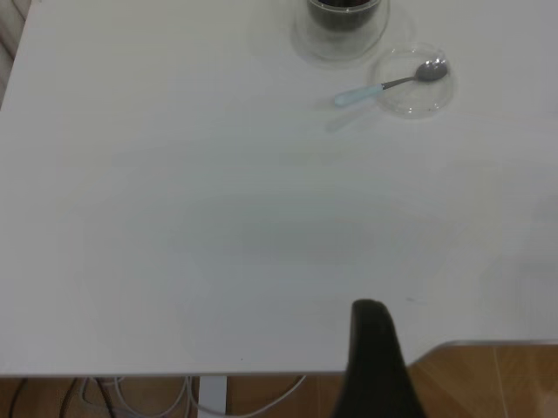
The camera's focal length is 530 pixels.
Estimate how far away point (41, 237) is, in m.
0.519
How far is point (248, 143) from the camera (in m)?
0.554
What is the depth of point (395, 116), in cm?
56.0
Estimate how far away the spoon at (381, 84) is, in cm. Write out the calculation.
True size: about 12.6 cm
Edges: (335, 98), (446, 66)
Apparent size = sqrt((446 - 335)^2 + (98 - 66)^2) = 116 px
Depth = focal length * true size / apparent size = 530 * 12.6 / 116 = 57.6 cm
